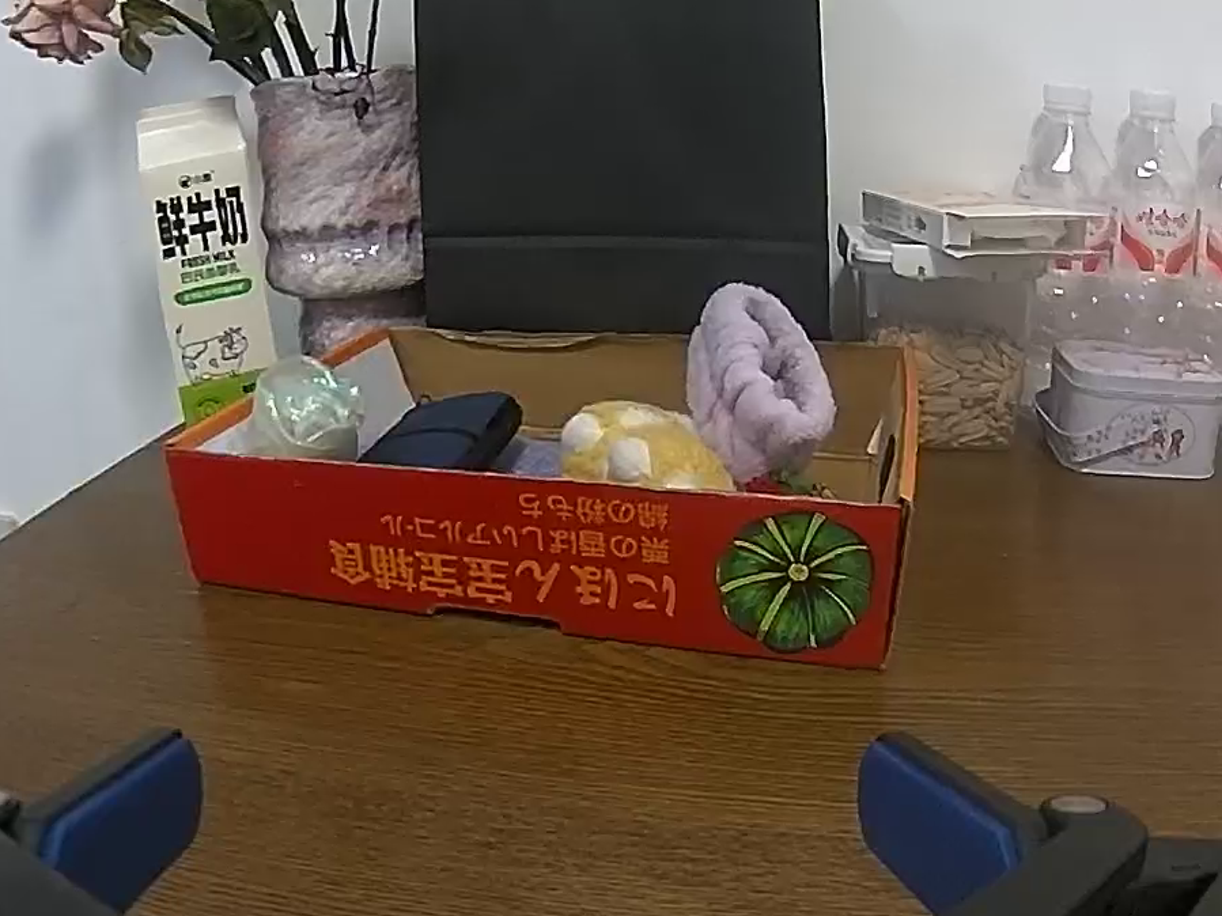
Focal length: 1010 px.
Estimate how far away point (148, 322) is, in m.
0.84
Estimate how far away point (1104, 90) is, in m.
0.56
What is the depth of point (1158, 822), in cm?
27.0
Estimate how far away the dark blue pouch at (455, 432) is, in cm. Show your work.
Real size ≈ 6.9 cm
Endpoints: (385, 432), (517, 432)
Size in the image = 517 - 385 = 132 px
Depth = focal length · real size / size in the image = 1010 · 6.9 / 132 = 52.8 cm
